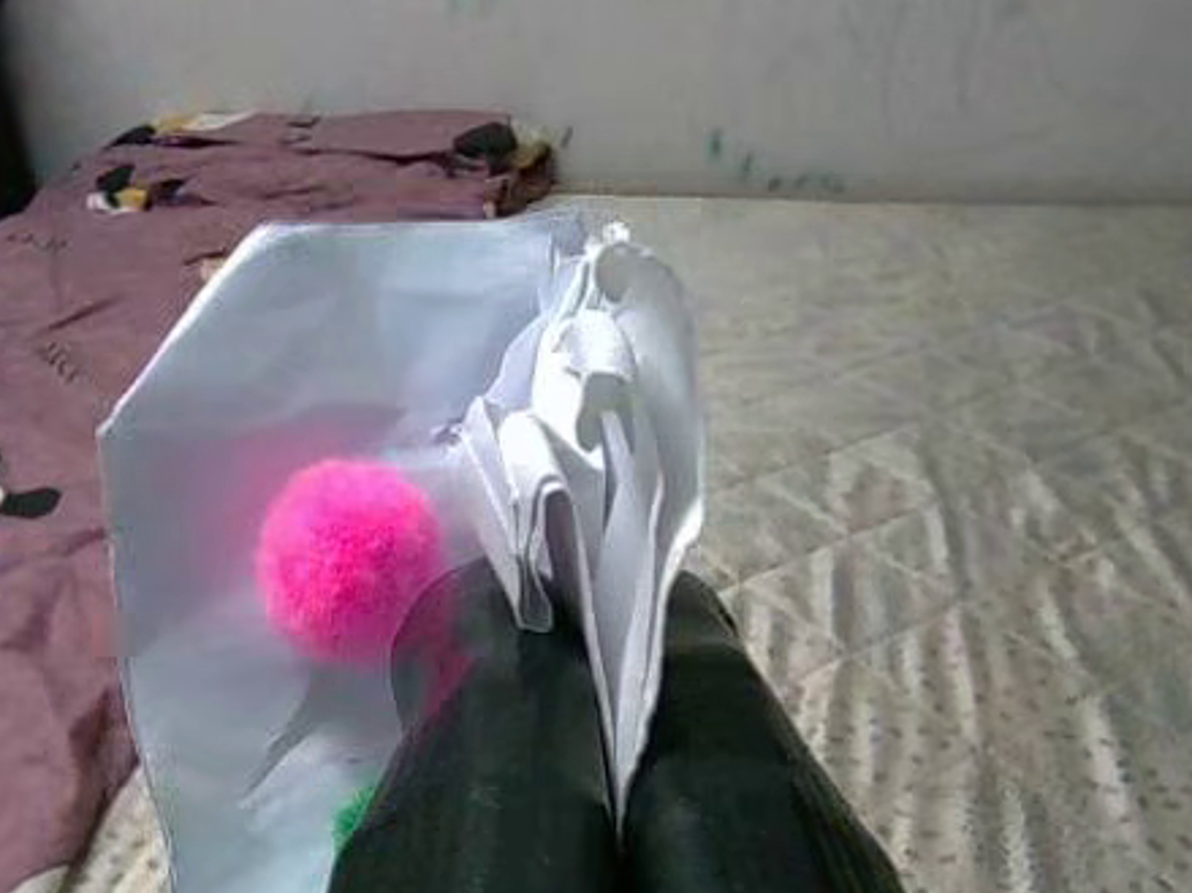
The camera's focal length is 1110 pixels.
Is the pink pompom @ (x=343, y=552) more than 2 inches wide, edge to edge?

no

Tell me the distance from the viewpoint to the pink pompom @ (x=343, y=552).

10.9 centimetres

